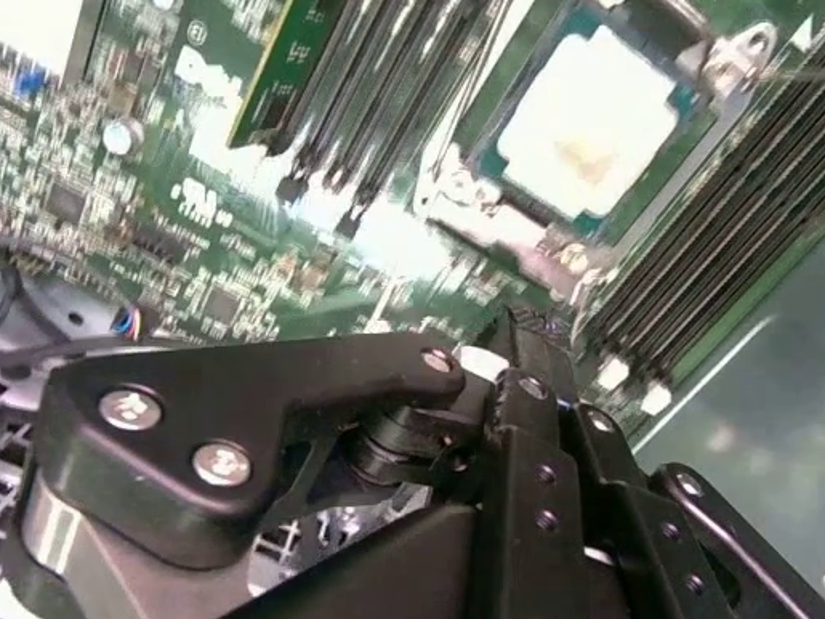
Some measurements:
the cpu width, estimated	4.3 cm
